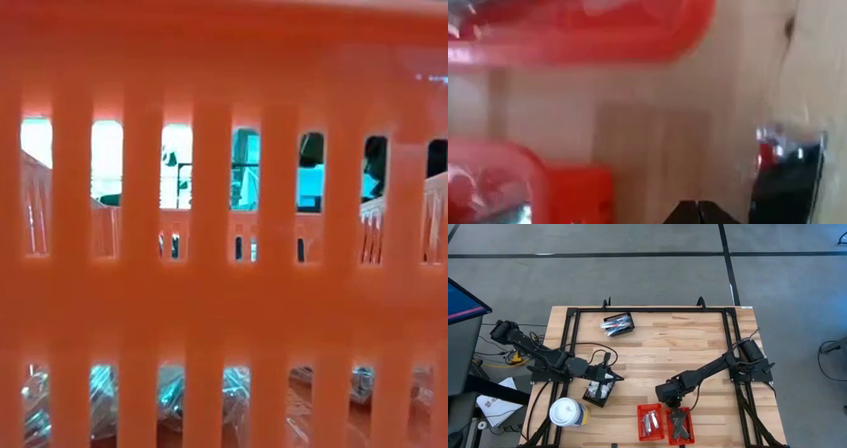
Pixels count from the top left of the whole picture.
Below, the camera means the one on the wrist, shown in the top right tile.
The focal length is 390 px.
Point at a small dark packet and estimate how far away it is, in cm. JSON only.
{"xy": [786, 195], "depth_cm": 10.9}
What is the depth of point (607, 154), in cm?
12.6
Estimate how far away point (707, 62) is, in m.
0.112
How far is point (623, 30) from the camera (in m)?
0.113
